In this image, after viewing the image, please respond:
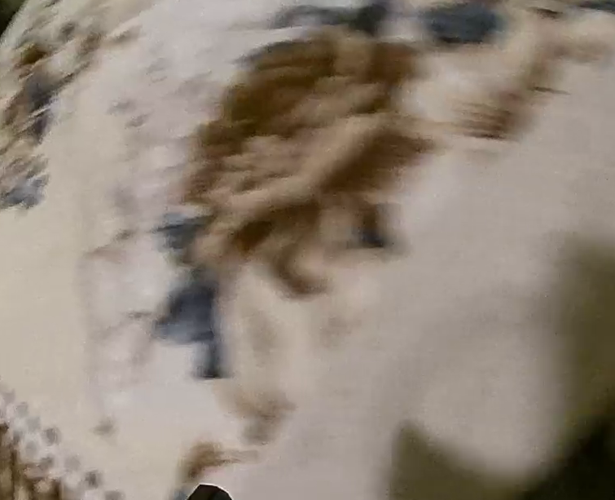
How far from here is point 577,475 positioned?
0.451ft

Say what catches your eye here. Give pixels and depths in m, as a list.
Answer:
- white garment [597,213]: 0.161 m

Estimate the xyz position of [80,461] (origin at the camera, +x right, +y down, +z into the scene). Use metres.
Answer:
(-0.139, 0.111, 0.251)

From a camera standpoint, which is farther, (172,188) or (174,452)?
(172,188)

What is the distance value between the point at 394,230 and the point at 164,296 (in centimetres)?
12.1

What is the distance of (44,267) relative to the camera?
315mm

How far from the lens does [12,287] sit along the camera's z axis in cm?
33.9

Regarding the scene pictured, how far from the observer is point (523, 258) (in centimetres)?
16.9

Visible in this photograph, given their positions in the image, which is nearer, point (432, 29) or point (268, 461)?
point (268, 461)

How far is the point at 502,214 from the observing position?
17.8 cm

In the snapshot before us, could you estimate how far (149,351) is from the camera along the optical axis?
0.24 meters

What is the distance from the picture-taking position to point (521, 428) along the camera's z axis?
152 mm

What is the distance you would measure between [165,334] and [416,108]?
157 millimetres

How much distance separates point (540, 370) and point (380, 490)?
7.5 cm

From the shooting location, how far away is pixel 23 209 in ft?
1.19

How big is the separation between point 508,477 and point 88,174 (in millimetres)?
304

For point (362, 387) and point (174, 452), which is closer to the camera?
point (362, 387)

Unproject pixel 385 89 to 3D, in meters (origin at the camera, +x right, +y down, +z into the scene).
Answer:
(0.033, -0.075, 0.221)
